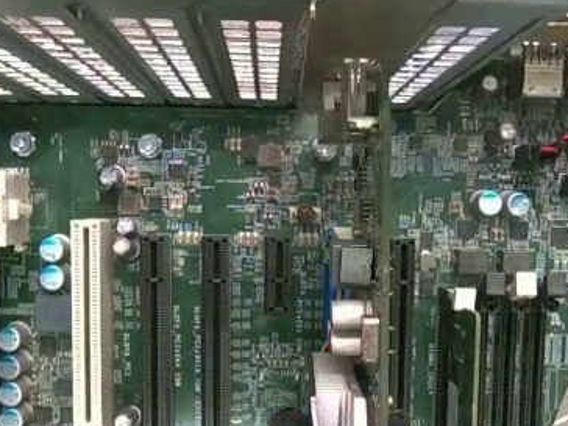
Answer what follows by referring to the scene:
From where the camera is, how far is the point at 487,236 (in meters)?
0.212

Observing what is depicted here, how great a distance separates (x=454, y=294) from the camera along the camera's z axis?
19.3 cm

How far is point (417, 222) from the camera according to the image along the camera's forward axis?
211 mm

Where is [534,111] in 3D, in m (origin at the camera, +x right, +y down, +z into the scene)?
(0.087, -0.035, 0.212)

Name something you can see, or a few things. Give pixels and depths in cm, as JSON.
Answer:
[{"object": "gpu", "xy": [344, 417], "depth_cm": 12.3}, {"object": "green motherboard", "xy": [228, 198], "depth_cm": 21.0}]

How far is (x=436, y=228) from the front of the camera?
0.211 m

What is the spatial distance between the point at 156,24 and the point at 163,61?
31 millimetres

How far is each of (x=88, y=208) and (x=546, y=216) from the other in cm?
15.8

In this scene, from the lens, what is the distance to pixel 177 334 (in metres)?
0.209

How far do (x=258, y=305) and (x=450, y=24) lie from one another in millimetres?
123

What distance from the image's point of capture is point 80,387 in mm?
196

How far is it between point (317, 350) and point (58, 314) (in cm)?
8.8

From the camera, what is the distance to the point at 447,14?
0.110m

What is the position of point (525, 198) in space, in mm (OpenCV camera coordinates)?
(81, -5, 204)

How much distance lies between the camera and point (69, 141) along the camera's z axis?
0.209 meters
